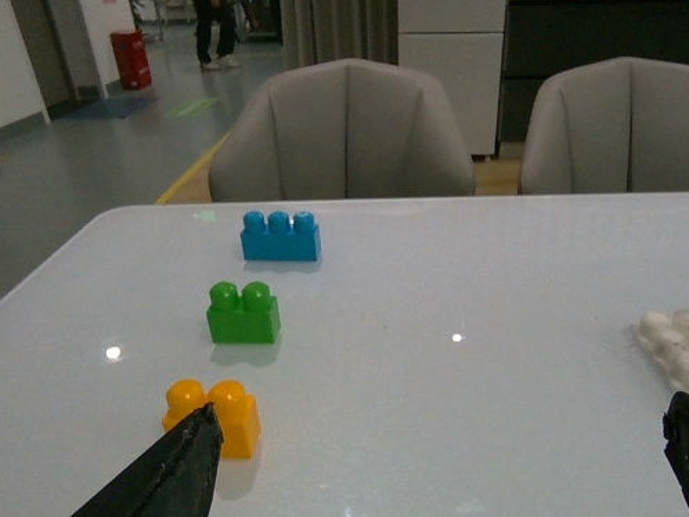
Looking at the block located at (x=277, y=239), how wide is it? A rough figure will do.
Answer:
Best guess: 0.06 m.
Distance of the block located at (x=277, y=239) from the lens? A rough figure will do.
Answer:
The block located at (x=277, y=239) sits about 0.70 m away.
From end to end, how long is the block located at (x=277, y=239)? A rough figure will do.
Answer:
Somewhere around 0.10 m.
